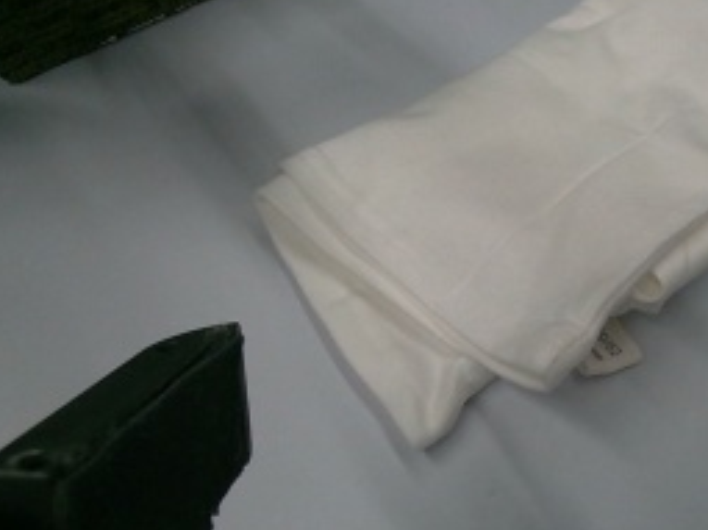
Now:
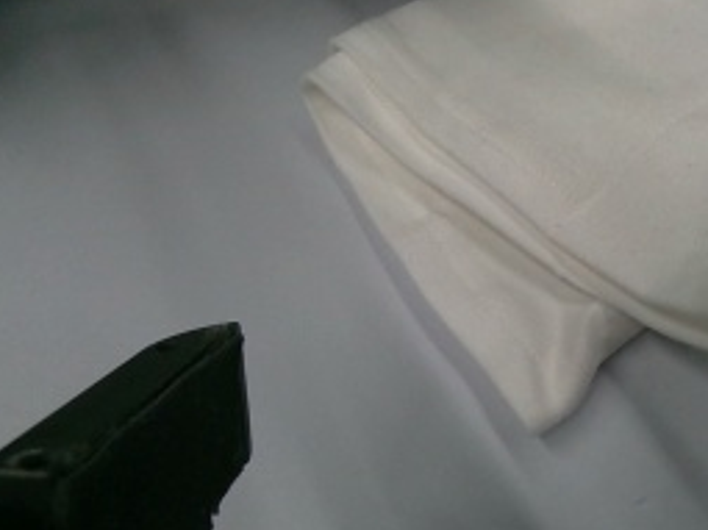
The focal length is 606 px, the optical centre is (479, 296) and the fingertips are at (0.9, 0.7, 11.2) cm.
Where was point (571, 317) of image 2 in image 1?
[446, 367]
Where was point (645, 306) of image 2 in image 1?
[491, 358]
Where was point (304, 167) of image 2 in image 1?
[257, 258]
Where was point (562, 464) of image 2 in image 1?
[439, 470]
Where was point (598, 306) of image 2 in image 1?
[464, 359]
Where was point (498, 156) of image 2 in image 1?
[398, 253]
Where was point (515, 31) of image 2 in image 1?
[413, 160]
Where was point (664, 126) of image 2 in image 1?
[510, 233]
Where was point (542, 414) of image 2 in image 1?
[423, 435]
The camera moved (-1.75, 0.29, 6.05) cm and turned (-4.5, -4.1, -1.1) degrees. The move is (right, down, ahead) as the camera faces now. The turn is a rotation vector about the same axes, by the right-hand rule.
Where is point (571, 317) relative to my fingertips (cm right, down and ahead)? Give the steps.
In image 1: (446, 367)
Lens distortion: small
With the camera's turn undone = (446, 367) rotated by (4.5, 4.1, 1.1) degrees = (489, 319)
Parallax in x = 489 - 571 = -82 px
Pixels from centre = 489 - 479 = 10 px
Depth = (focal length * move right - pixels from centre * move ahead) / parallax = (606 * (-1.75) - 10 * 6.05) / (-82) = (-1060.5 - 60.5) / (-82) = -1121 / (-82) = 13.7 cm
Right of the camera = (x - centre x) * depth / focal length = (571 - 479) * 13.7 / 606 = 2.1 cm
Down from the camera = (y - centre y) * depth / focal length = (317 - 296) * 13.7 / 606 = 0.5 cm
Offset = (right, down, depth) - fingertips = (2.1, 0.5, 13.7) - (0.9, 0.7, 11.2) = (1.2, -0.2, 2.5) cm
Between the fingers? no
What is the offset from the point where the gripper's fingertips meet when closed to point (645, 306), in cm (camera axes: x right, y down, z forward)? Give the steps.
In image 1: (491, 358)
Lens distortion: small
With the camera's turn undone = (491, 358) rotated by (4.5, 4.1, 1.1) degrees = (534, 311)
Parallax in x = 534 - 645 = -111 px
Pixels from centre = 534 - 479 = 55 px
Depth = (focal length * move right - pixels from centre * move ahead) / parallax = (606 * (-1.75) - 55 * 6.05) / (-111) = (-1060.5 - 332.75) / (-111) = -1393.25 / (-111) = 12.6 cm
Right of the camera = (x - centre x) * depth / focal length = (645 - 479) * 12.6 / 606 = 3.5 cm
Down from the camera = (y - centre y) * depth / focal length = (306 - 296) * 12.6 / 606 = 0.2 cm
Offset = (right, down, depth) - fingertips = (3.5, 0.2, 12.6) - (0.9, 0.7, 11.2) = (2.6, -0.5, 1.4) cm
Between the fingers? maybe
